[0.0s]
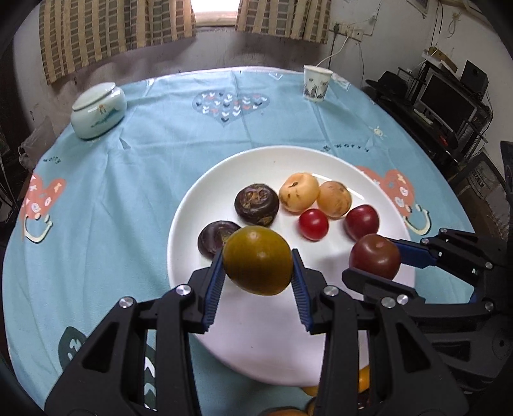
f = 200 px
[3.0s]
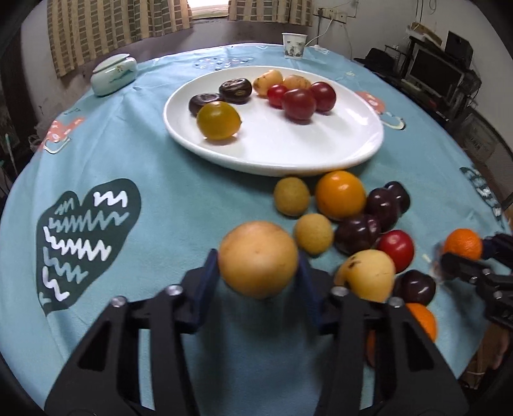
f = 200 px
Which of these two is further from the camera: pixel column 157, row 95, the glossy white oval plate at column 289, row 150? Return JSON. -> {"value": "pixel column 157, row 95"}
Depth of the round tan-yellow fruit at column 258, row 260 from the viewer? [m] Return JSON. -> {"value_m": 0.09}
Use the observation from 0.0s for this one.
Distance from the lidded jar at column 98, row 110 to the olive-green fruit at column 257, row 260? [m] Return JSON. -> {"value_m": 0.39}
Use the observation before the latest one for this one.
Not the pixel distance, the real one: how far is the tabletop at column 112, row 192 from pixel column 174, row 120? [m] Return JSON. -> {"value_m": 0.18}
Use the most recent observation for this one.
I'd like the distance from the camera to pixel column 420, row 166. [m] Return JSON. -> {"value_m": 0.19}
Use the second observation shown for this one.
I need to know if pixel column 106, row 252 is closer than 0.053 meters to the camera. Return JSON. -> {"value": false}
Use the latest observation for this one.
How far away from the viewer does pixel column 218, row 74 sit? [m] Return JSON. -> {"value_m": 0.25}
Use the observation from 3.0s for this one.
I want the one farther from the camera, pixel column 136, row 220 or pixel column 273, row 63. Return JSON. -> {"value": "pixel column 273, row 63"}
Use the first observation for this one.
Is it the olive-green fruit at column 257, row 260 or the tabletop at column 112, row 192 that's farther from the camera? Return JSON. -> {"value": "tabletop"}
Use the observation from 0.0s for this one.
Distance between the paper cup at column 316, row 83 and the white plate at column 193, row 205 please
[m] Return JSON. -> {"value_m": 0.39}
